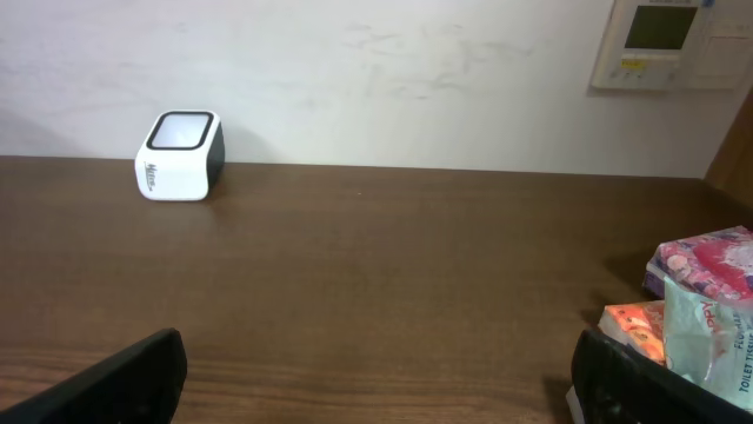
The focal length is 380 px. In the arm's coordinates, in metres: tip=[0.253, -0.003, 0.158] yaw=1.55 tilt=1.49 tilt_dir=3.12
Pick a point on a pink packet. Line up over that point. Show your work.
Pink packet: pixel (706, 262)
Where the gripper would land: below the picture
Gap right in the picture ~ 0.294 m
Gap up in the picture ~ 0.205 m
Picture right, in the arm's axes = (cos(yaw), sin(yaw)) = (cos(1.55), sin(1.55)) = (0.021, 1.000)
Picture up, in the arm's axes = (-sin(yaw), cos(yaw)) = (-1.000, 0.021)
Move = gap right * picture right + gap up * picture up = 0.294 * (0.021, 1.000) + 0.205 * (-1.000, 0.021) = (-0.199, 0.298) m
Goal = tip + move = (0.253, -0.003) + (-0.199, 0.298) = (0.054, 0.295) m
Length of the move = sqrt((-0.199)**2 + 0.298**2) = 0.358 m
Lined up to begin with (within 0.02 m)? 0.358 >= 0.02, so no
